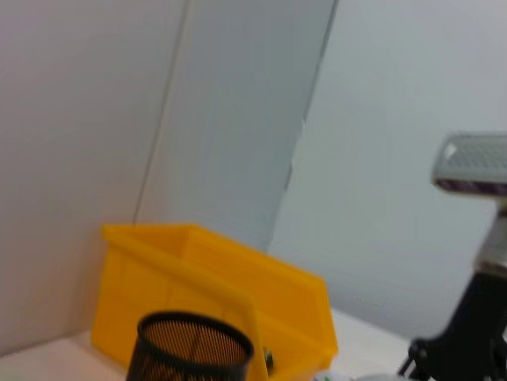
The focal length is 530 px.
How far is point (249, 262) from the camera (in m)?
0.584
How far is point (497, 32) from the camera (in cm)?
86.2
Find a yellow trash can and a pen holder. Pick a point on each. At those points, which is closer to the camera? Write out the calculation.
Yellow trash can: at (212, 284), depth ≈ 45.3 cm
Pen holder: at (190, 349), depth ≈ 40.9 cm
Compare the depths: 40.9 < 45.3
Answer: pen holder
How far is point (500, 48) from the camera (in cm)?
86.2
